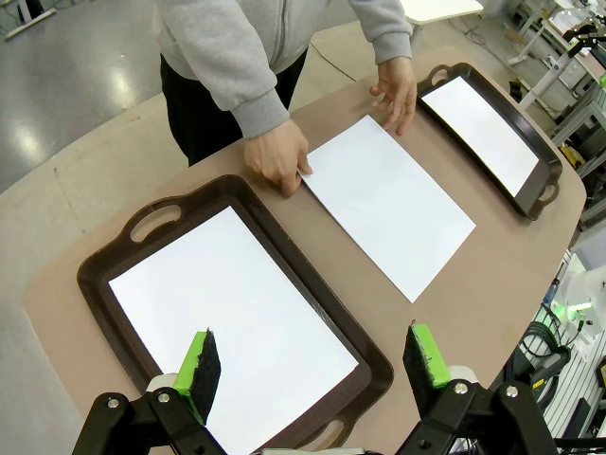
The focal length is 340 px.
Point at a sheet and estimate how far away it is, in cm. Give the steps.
Position in the image: (409, 227)
Edge pixels: (329, 141), (444, 264)
Size in pixels = √((444 − 329)² + (264 − 141)²) = 168 px
Physical size ≈ 29.4 cm
Distance = focal length × physical size / size in pixels = 340 × 29.4 / 168 = 59.5 cm
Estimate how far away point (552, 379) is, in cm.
64.9
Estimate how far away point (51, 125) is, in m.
1.454
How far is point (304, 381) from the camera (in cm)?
42.8
